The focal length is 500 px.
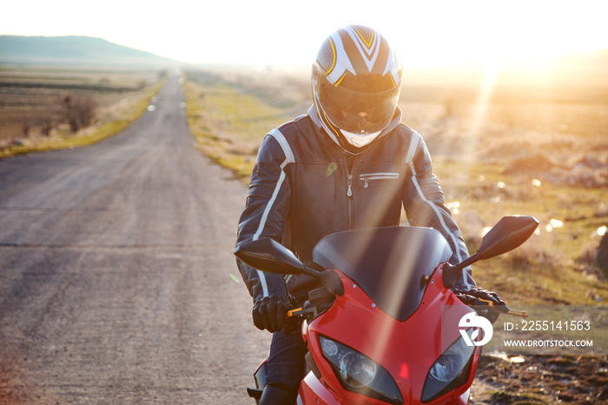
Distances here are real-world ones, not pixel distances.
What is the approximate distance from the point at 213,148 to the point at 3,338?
68.9 ft

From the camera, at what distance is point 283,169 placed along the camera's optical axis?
251 cm

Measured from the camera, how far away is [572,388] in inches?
149

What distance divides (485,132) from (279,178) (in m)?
34.7

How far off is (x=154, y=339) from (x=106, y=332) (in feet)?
1.73

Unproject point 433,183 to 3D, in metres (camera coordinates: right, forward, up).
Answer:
(0.69, 2.64, 0.10)

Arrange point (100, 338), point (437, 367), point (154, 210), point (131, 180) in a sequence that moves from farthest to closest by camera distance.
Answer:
point (131, 180) → point (154, 210) → point (100, 338) → point (437, 367)

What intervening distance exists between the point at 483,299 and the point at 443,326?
1.38ft

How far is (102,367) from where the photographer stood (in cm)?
416

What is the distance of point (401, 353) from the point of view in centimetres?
154

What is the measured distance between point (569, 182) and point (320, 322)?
679 inches

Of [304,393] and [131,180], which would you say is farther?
[131,180]

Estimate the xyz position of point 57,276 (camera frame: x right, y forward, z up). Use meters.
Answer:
(-3.16, 6.38, -0.95)

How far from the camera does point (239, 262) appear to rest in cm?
253

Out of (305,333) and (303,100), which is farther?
(303,100)

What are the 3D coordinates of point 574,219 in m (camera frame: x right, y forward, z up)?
(6.16, 11.31, -0.39)

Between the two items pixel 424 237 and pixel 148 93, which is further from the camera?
pixel 148 93

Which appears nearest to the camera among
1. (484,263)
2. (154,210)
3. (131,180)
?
(484,263)

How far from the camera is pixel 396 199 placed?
2627mm

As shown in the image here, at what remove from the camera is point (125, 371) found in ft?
13.5

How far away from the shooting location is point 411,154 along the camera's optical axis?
8.67 ft

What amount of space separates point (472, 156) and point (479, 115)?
23511 millimetres

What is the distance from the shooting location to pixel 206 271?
272 inches
